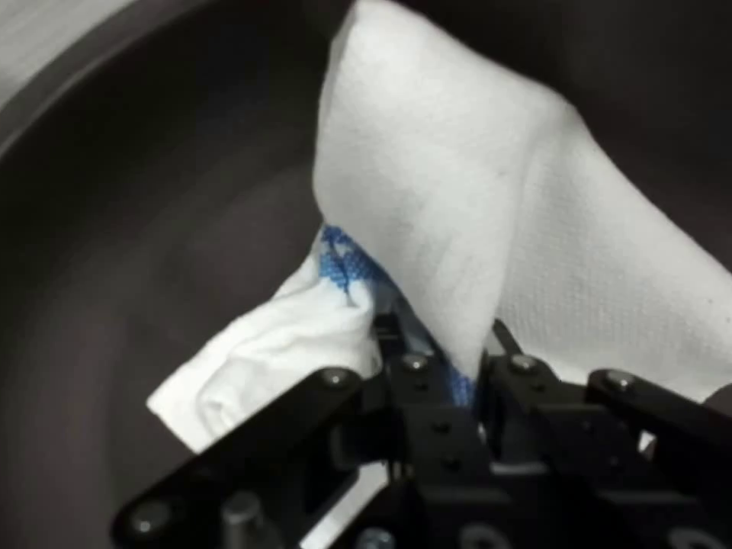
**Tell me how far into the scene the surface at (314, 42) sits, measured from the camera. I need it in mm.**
~151 millimetres

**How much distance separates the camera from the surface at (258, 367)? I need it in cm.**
~17.9 centimetres

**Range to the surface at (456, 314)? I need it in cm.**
~14.7 centimetres

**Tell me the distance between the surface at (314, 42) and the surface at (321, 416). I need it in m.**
~0.100 metres

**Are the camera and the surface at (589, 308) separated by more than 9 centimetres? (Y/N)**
Y

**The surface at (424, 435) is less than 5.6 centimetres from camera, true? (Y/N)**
N

